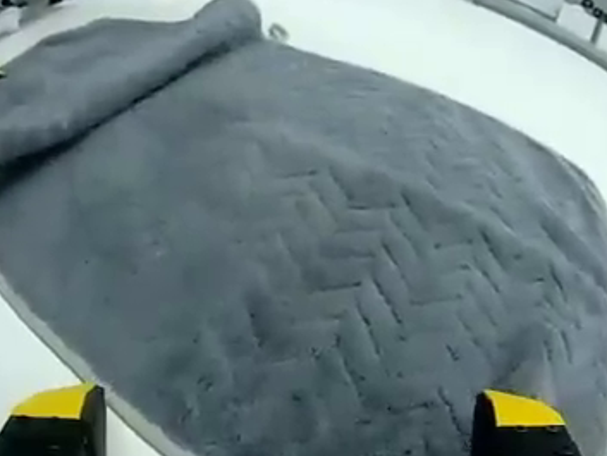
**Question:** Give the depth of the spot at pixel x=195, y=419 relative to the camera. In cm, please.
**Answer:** 11.5 cm

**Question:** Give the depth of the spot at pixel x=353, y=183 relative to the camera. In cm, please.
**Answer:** 20.7 cm

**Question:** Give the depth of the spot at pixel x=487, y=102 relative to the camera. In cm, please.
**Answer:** 32.0 cm

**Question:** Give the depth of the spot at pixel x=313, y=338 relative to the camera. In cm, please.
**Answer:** 14.2 cm

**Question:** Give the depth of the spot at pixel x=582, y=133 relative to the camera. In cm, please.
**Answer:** 32.5 cm

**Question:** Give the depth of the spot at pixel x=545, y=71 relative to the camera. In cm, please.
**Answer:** 46.5 cm

